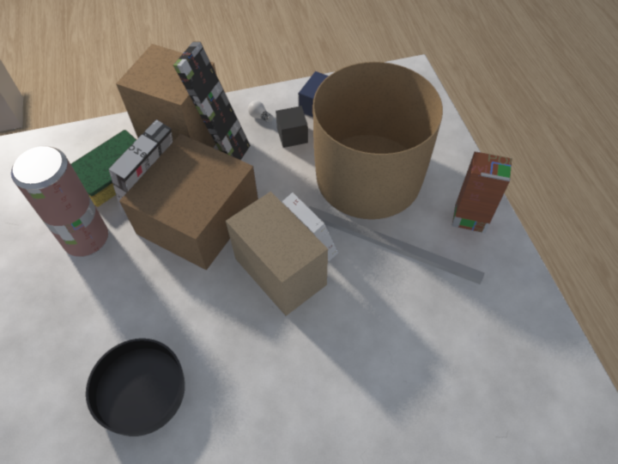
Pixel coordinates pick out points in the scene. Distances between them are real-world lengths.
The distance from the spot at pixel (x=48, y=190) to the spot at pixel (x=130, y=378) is 20 cm.
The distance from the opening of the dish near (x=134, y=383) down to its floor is 2 cm.
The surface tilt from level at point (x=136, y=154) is 11 deg.
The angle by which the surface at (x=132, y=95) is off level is 90 deg.
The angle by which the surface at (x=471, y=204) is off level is 90 deg.
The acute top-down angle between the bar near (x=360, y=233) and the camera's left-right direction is 26 deg.
